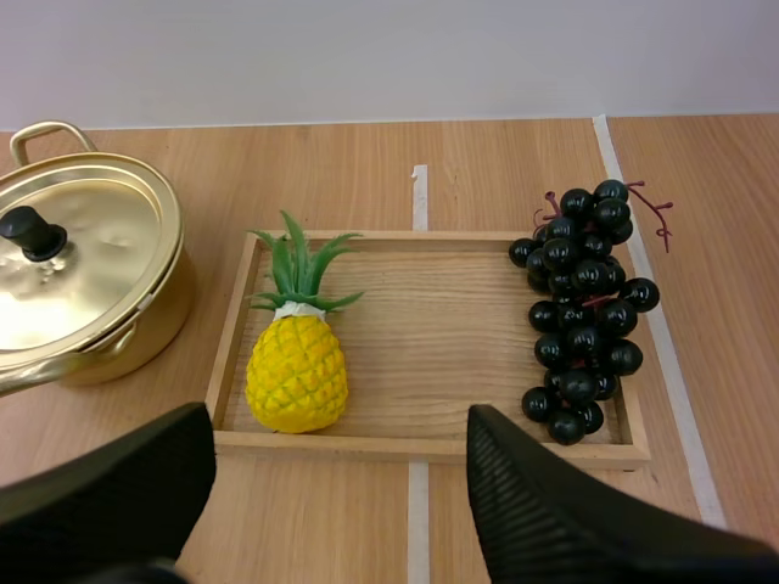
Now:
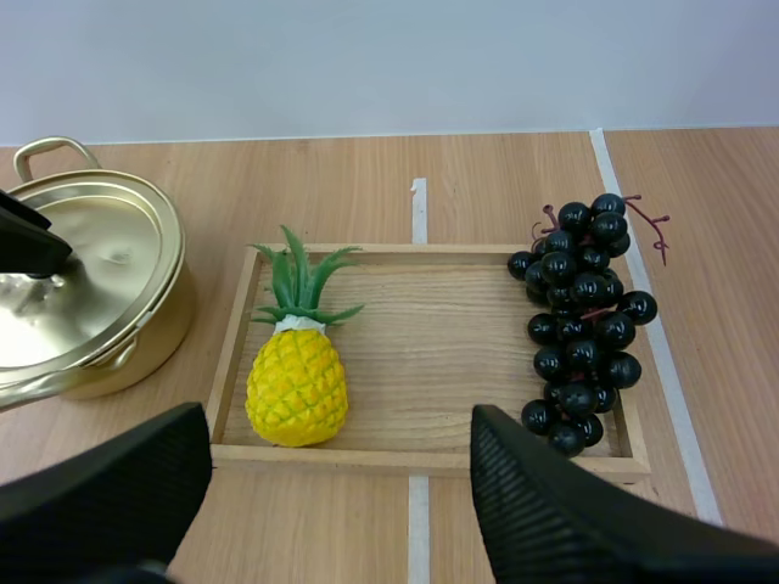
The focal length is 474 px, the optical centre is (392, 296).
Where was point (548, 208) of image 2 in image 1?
[550, 195]
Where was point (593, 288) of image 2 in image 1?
[595, 275]
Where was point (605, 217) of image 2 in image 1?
[608, 203]
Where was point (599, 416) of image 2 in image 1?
[599, 404]
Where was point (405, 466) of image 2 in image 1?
[405, 453]
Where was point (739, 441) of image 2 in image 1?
[739, 428]
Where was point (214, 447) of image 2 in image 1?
[215, 434]
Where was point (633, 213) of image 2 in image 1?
[636, 200]
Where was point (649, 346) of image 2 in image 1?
[650, 333]
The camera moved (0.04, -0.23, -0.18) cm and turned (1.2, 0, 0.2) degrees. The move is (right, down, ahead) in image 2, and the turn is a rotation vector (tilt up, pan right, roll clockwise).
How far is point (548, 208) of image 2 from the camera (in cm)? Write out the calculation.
Same point in image 1: (550, 195)
Lens distortion: small
Corrected for the turn = (550, 195) rotated by (-1.2, 0, -0.2) degrees = (549, 205)
Shift in y = 205 - 208 = -3 px, too small to triangulate
Depth by eye ~ 32.9 cm
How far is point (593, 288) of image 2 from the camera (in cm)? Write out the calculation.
Same point in image 1: (595, 275)
Lens distortion: small
Corrected for the turn = (595, 275) rotated by (-1.2, 0, -0.2) degrees = (595, 284)
Shift in y = 284 - 288 = -4 px, too small to triangulate
Depth by eye ~ 26.7 cm
